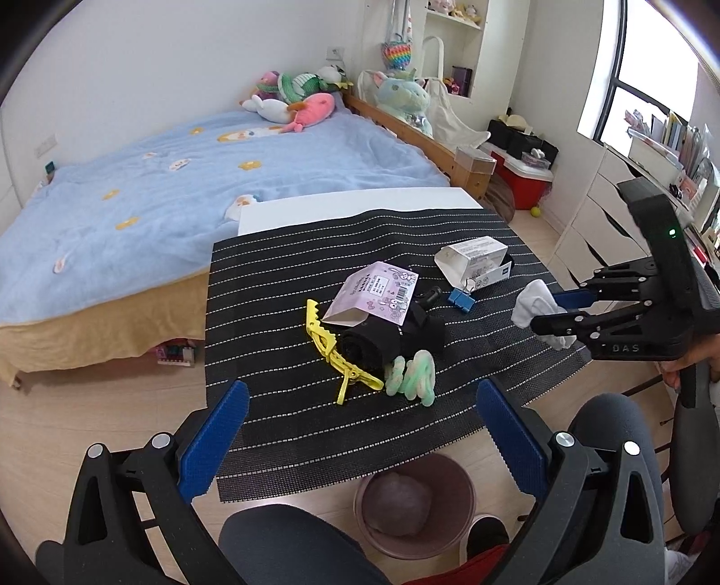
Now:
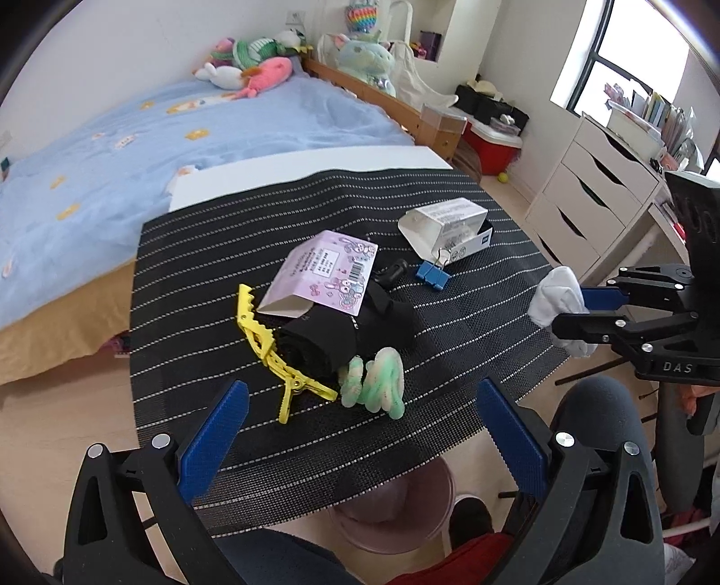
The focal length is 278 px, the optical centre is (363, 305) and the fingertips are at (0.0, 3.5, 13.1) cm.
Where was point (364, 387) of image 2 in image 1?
[404, 378]
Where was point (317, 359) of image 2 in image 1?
[373, 354]
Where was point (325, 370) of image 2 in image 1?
[378, 362]
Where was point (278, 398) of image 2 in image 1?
[336, 386]
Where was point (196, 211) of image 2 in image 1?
[264, 238]
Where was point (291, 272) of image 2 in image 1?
[351, 292]
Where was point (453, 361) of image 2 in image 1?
[475, 367]
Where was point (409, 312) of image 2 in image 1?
[441, 326]
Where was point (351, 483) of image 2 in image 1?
[389, 456]
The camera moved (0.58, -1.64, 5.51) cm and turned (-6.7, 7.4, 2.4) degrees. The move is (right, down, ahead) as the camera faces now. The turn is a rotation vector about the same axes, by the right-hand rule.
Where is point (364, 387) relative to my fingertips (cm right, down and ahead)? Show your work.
Same point in image 1: (404, 378)
Lens distortion: small
With the camera's turn undone = (404, 378) rotated by (6.7, -7.4, -2.4) degrees = (369, 343)
Parallax in y = 343 - 387 = -44 px
Pixels from centre = 343 - 305 = 38 px
Depth = (focal length * move down - pixels from centre * move ahead) / parallax = (278 * (-1.64) - 38 * 5.51) / (-44) = (-455.92 - 209.38) / (-44) = -665.3 / (-44) = 15.1 cm
Right of the camera: about 0.1 cm
Down from the camera: about 4.6 cm
From the fingertips = (right, down, depth) - fingertips = (0.1, 4.6, 15.1) - (0.0, 3.5, 13.1) = (0.1, 1.1, 2.0) cm
Between the fingers? no
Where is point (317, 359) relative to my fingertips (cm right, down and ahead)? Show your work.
Same point in image 1: (373, 354)
Lens distortion: small
With the camera's turn undone = (373, 354) rotated by (6.7, -7.4, -2.4) degrees = (338, 321)
Parallax in y = 321 - 359 = -38 px
Pixels from centre = 321 - 305 = 16 px
Depth = (focal length * move down - pixels from centre * move ahead) / parallax = (278 * (-1.64) - 16 * 5.51) / (-38) = (-455.92 - 88.16) / (-38) = -544.08 / (-38) = 14.3 cm
Right of the camera = (x - centre x) * depth / focal length = (317 - 363) * 14.3 / 278 = -2.4 cm
Down from the camera = (y - centre y) * depth / focal length = (359 - 305) * 14.3 / 278 = 2.8 cm
From the fingertips = (right, down, depth) - fingertips = (-2.4, 2.8, 14.3) - (0.0, 3.5, 13.1) = (-2.4, -0.7, 1.2) cm
Between the fingers? maybe
